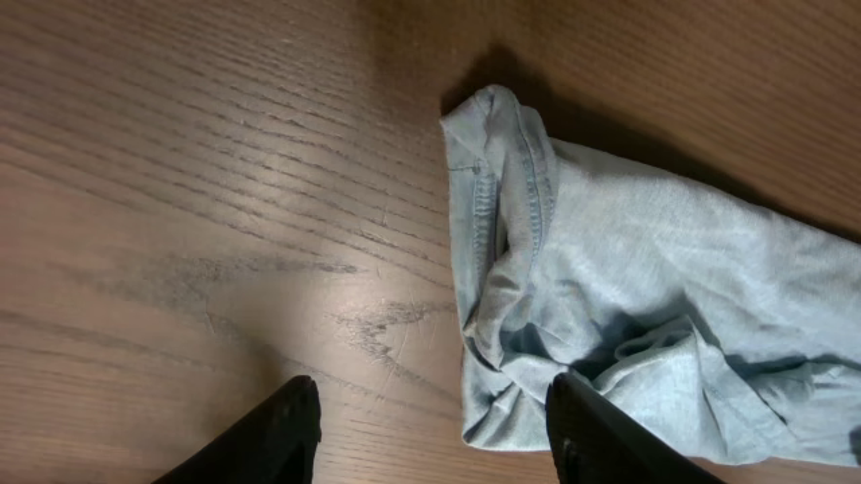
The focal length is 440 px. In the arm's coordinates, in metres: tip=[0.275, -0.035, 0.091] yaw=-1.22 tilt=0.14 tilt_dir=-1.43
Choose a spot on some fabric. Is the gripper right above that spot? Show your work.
Fabric: at (641, 284)
Spot straight below the gripper: (399, 207)
Gap right in the picture ≈ 0.114 m
Gap up in the picture ≈ -0.041 m
Picture right, in the arm's axes = (cos(yaw), sin(yaw)) = (cos(-1.22), sin(-1.22)) = (0.344, -0.939)
Picture up, in the arm's axes = (-sin(yaw), cos(yaw)) = (0.939, 0.344)
Move = gap right * picture right + gap up * picture up = 0.114 * (0.344, -0.939) + (-0.041) * (0.939, 0.344) = (0.001, -0.121) m
Target = tip + move = (0.275, -0.035) + (0.001, -0.121) = (0.276, -0.156) m
Length of the move = sqrt(0.001^2 + (-0.121)^2) = 0.121 m
Lined up (within 0.02 m)? 0.121 >= 0.02, so no
